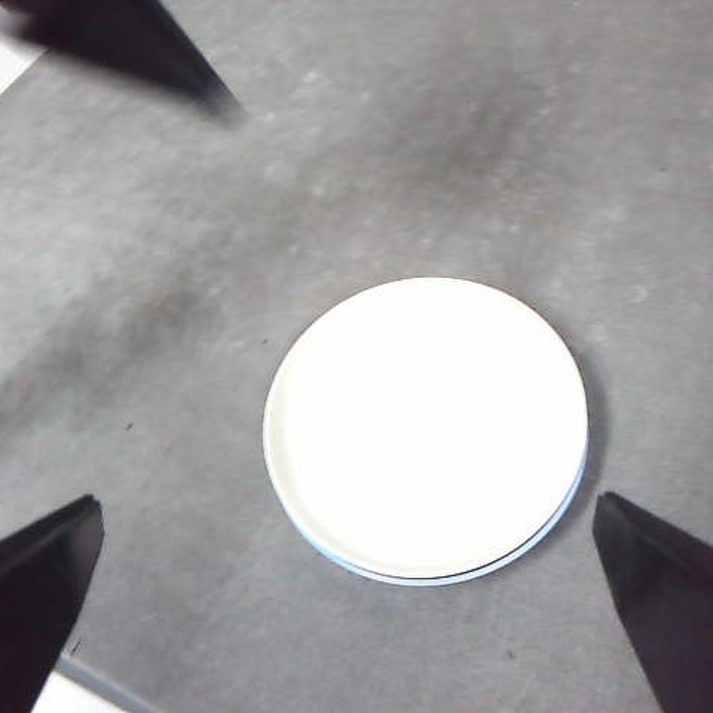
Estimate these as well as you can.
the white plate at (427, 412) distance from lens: 45.1 centimeters
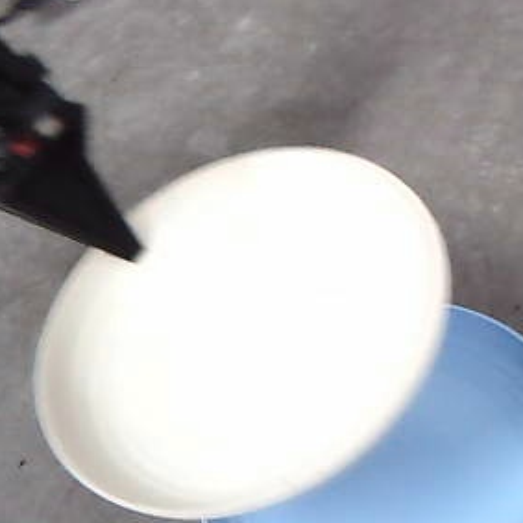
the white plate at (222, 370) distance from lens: 40.0 centimeters
